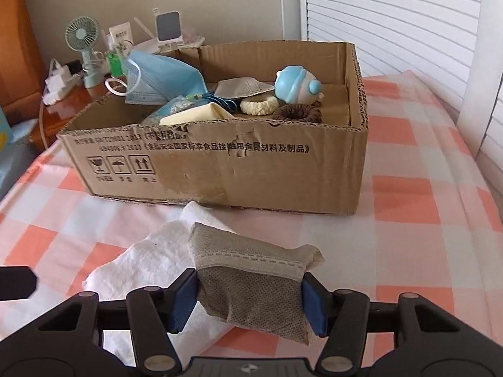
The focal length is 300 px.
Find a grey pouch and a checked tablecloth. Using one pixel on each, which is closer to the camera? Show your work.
Grey pouch: at (251, 277), depth ≈ 13.0 cm
Checked tablecloth: at (420, 213), depth ≈ 21.6 cm
Comparison: 13.0 < 21.6
Answer: grey pouch
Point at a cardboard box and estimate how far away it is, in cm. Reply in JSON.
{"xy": [227, 169], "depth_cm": 21.2}
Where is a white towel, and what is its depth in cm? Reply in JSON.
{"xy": [147, 253], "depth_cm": 20.9}
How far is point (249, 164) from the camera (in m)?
0.20
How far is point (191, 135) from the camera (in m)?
0.20
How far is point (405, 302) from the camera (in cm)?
8.2
